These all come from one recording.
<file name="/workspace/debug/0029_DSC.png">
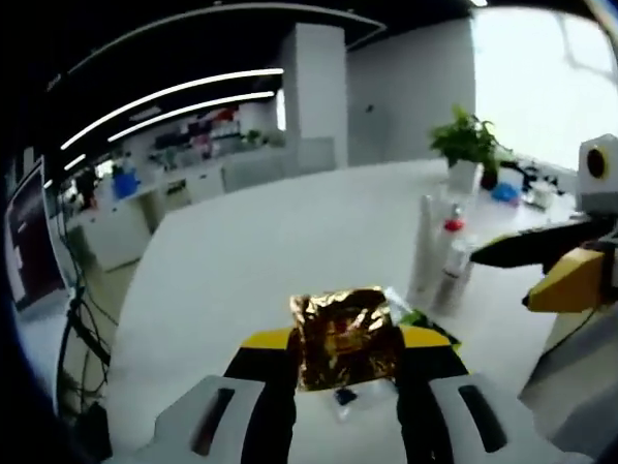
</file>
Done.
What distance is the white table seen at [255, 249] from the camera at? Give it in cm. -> It's 53.0 centimeters away.
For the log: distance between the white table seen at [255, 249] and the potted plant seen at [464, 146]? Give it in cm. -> Somewhere around 89.4 centimeters.
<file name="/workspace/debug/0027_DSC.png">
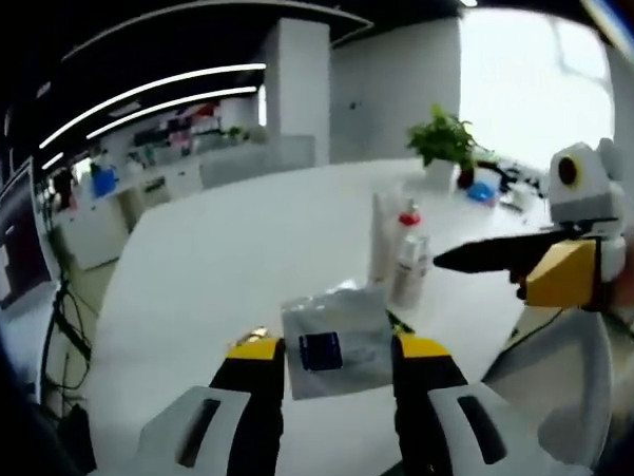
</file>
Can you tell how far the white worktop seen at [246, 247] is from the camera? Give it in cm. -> It's roughly 52.3 centimeters from the lens.
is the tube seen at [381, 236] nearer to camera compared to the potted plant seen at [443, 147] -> yes
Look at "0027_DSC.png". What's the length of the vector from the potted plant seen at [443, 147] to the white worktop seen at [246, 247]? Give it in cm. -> Roughly 85.8 centimeters.
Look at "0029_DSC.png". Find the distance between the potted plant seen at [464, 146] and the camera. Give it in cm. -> About 70.3 centimeters.
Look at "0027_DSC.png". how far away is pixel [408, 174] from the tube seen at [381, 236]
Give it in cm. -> Just about 94.4 centimeters.
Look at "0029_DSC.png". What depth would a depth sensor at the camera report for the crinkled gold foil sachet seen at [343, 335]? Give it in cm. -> I'd estimate 11.3 centimeters.
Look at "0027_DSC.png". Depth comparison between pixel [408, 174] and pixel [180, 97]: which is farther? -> It would be pixel [180, 97].
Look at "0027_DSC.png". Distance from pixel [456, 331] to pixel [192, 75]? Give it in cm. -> Roughly 547.3 centimeters in a straight line.
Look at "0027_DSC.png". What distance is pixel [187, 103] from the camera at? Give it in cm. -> Roughly 366.1 centimeters.
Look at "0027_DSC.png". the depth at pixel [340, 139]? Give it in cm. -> Approximately 329.4 centimeters.
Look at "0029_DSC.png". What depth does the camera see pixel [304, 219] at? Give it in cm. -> 65.4 centimeters.
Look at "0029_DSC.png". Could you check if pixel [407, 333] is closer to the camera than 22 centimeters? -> yes
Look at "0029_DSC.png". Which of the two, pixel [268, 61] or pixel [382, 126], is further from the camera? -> It would be pixel [268, 61].
